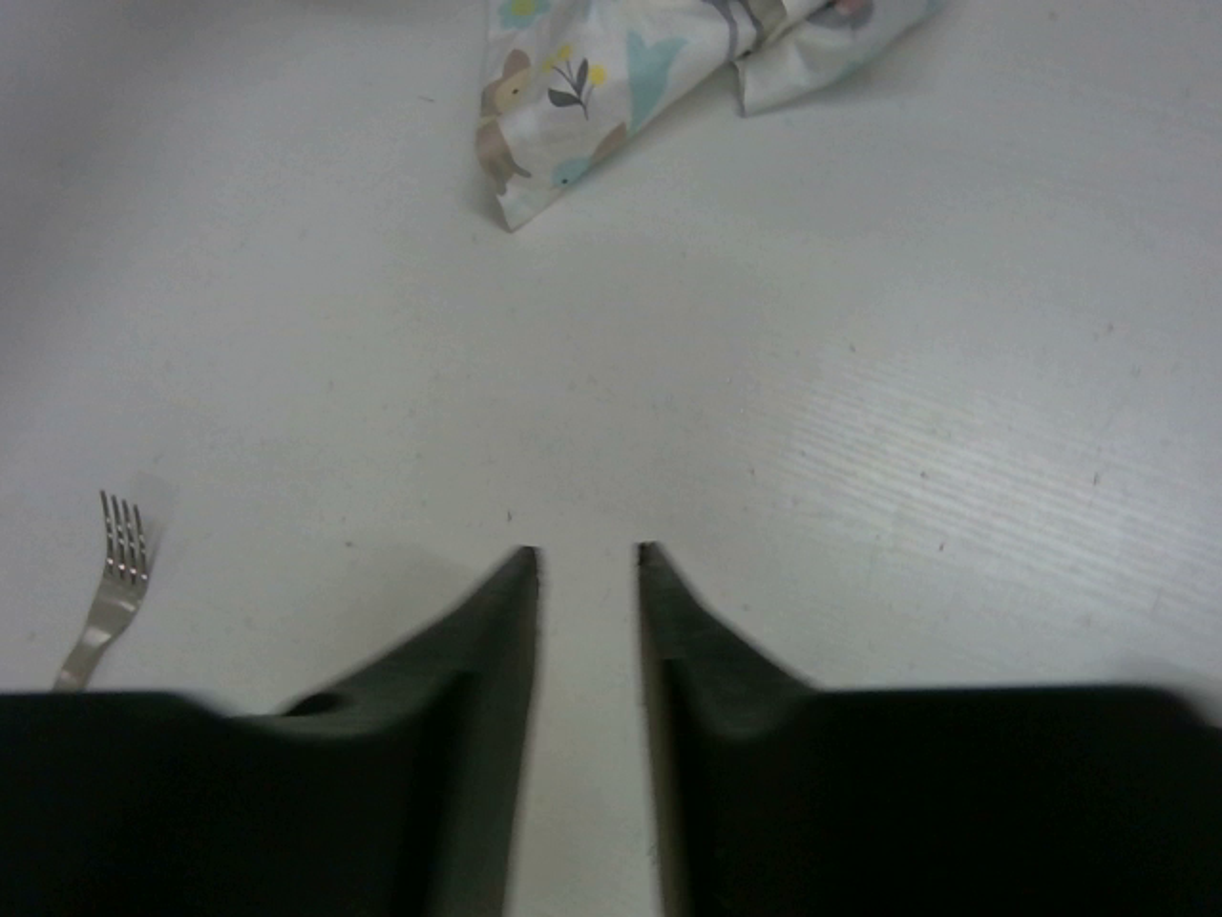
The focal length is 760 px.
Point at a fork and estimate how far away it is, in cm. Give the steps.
Position in the image: (125, 574)
Endpoints: (90, 676), (133, 505)
Size in pixels = sqrt((133 - 90)^2 + (676 - 505)^2) = 176 px
Physical size: about 7.7 cm
Distance = focal length * physical size / size in pixels = 760 * 7.7 / 176 = 33.2 cm
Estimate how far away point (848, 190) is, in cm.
30.9
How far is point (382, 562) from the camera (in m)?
0.32
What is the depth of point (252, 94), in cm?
37.9
